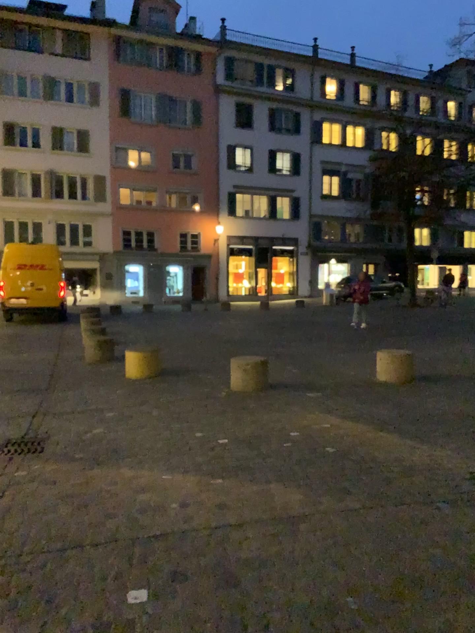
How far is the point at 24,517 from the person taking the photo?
3143 mm

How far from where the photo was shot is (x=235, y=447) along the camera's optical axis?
433 cm

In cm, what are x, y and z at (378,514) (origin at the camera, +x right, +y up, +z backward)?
(83, -120, -308)

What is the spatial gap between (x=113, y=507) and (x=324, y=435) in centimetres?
208

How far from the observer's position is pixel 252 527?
2.93m

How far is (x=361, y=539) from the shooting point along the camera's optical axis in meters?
2.78

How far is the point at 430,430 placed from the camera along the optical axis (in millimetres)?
4895

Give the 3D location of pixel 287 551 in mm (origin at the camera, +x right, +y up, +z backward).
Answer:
(254, -1215, -2652)

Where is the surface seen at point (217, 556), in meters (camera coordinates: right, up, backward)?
(-0.09, -1.22, -2.61)

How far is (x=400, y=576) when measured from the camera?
95.5 inches

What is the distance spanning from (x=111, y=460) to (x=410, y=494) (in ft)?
7.25

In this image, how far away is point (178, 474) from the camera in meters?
3.76

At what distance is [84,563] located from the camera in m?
2.57

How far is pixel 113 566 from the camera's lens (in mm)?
2539
